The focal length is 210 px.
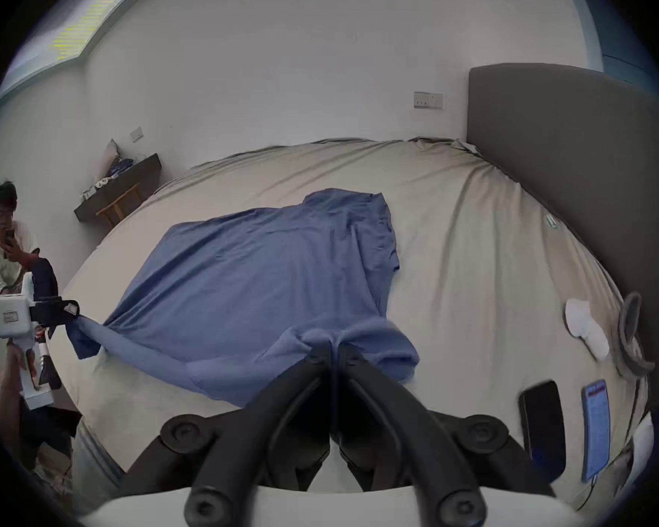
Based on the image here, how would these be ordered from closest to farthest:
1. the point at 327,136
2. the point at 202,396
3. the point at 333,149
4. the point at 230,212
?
the point at 202,396, the point at 230,212, the point at 333,149, the point at 327,136

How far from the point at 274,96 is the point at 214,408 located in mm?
1395

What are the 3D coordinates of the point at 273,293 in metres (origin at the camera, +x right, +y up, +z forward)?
(-0.091, -0.049, 0.335)

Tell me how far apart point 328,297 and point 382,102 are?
117.4 centimetres

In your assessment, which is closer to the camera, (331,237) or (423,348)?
(423,348)

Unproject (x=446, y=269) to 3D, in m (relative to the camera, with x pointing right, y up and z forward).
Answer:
(0.196, -0.010, 0.322)

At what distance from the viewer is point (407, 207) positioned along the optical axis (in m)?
0.476

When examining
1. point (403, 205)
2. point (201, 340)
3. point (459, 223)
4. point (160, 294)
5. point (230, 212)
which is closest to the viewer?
point (201, 340)

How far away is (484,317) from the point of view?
0.246m

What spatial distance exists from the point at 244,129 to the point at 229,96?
0.259 metres

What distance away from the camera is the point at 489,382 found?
18.3 cm

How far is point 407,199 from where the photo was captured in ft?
1.661

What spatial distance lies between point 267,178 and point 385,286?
0.655 meters

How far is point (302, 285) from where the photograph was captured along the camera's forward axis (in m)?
0.340

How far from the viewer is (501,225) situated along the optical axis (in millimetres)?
386

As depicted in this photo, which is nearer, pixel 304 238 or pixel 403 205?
pixel 304 238

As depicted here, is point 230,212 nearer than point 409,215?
No

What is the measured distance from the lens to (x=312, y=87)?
0.912 meters

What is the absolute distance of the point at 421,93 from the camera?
0.853 metres

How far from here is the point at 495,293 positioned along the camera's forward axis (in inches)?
10.59

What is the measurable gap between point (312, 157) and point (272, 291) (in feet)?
2.536

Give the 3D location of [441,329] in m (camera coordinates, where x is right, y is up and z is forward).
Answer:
(0.149, -0.090, 0.249)

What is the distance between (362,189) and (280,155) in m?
0.669
